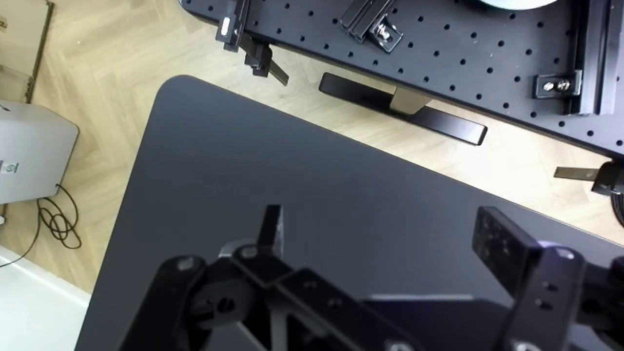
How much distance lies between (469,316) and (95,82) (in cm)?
181.6

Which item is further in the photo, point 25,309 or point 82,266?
point 82,266

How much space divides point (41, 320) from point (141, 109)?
3.069 feet

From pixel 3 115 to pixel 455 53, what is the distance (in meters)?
1.57

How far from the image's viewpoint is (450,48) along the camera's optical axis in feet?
1.31

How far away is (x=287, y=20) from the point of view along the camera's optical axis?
16.96 inches

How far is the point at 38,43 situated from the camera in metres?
1.57

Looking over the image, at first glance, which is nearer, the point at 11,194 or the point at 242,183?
the point at 242,183

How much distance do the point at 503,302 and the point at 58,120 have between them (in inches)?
69.13

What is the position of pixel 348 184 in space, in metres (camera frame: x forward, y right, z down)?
(0.590, 0.057, 0.011)

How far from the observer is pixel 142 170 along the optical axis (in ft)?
2.15

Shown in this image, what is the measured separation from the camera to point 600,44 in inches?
13.84

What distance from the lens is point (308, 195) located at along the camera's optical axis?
60.3cm

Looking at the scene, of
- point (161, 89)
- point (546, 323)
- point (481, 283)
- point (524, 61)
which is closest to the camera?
point (546, 323)

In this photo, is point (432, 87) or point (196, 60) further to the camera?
point (196, 60)

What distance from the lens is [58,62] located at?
1.58 m

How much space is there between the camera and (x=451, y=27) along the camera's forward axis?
398 millimetres

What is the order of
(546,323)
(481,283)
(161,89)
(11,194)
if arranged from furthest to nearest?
(11,194) → (161,89) → (481,283) → (546,323)

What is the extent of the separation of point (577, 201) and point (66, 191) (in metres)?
2.08

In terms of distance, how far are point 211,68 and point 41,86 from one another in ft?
2.70

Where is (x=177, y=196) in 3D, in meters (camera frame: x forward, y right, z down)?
(0.647, -0.247, 0.034)

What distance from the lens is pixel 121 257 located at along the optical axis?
2.225 ft

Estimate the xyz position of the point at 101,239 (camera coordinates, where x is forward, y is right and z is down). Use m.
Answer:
(1.613, -0.957, 0.278)
